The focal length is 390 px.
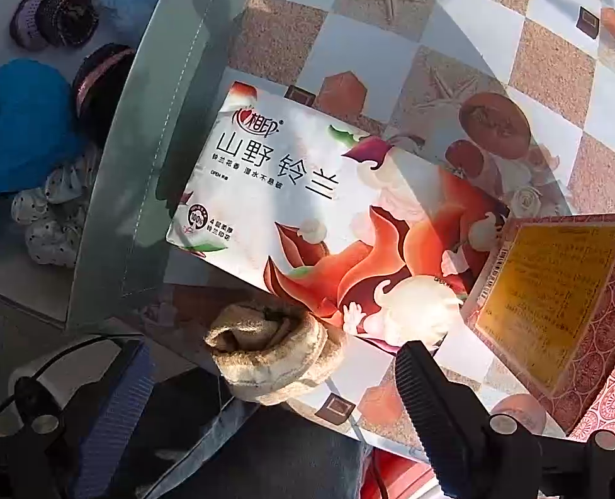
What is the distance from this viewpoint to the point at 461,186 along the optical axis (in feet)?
0.560

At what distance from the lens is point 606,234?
114mm

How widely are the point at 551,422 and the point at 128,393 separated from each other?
28.0cm

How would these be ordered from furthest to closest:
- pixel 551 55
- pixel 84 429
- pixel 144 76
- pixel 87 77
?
pixel 551 55 > pixel 87 77 > pixel 144 76 > pixel 84 429

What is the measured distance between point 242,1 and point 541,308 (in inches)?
10.10

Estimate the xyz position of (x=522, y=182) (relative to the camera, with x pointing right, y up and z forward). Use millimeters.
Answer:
(141, 42, 224)

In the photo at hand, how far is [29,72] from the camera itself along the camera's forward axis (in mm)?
174

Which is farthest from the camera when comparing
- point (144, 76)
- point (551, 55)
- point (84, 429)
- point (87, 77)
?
point (551, 55)

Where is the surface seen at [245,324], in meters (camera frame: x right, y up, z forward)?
(-0.031, -0.038, 0.193)

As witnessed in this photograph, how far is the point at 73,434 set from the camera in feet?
0.213

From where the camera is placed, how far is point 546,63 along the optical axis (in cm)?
21.3

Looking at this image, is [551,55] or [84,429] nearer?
[84,429]

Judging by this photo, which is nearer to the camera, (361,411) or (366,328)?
(366,328)

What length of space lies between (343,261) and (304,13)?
17.8 centimetres

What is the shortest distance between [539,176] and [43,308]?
31.1 cm

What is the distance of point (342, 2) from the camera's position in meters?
0.229

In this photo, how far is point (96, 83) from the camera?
0.180m

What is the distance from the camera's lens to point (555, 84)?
21.4 cm

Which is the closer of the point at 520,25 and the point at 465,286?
the point at 465,286

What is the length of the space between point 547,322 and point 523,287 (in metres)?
0.039

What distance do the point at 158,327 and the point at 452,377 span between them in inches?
8.01

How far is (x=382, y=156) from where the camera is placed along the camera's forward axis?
0.174 metres

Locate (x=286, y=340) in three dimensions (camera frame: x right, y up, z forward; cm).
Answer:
(-1.0, -4.5, 18.8)
